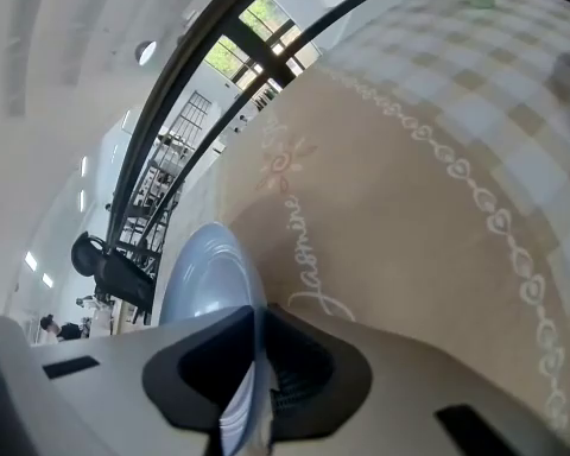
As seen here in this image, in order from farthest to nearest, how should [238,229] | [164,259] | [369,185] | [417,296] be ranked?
[164,259]
[238,229]
[369,185]
[417,296]

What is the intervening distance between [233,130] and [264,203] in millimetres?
7655

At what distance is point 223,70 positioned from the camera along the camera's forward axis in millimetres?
5151

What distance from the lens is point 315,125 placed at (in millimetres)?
243

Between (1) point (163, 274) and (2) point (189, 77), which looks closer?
(2) point (189, 77)

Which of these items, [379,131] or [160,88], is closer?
[379,131]

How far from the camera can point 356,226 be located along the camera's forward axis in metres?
0.160

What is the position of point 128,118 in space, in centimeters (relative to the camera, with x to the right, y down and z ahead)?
(-415.5, -300.2, 329.1)

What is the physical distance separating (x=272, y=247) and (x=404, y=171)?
161 mm

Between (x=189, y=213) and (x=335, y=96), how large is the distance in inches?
18.64

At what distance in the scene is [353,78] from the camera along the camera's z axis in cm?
22.1

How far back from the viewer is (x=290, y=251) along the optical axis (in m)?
0.200

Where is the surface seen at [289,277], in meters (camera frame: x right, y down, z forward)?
(0.005, 0.052, 0.189)

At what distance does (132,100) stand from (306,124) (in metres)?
5.512

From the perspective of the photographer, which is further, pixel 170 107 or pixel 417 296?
pixel 170 107

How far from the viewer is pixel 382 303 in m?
0.126

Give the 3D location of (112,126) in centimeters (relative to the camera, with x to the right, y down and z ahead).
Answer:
(-351.4, -211.3, 238.3)

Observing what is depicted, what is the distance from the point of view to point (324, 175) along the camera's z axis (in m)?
0.203

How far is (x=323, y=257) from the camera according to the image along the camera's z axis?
172 mm

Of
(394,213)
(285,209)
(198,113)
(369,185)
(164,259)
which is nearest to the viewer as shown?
(394,213)

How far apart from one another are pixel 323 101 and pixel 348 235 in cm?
22.4

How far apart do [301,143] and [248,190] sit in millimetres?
117

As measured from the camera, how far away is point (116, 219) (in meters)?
0.731
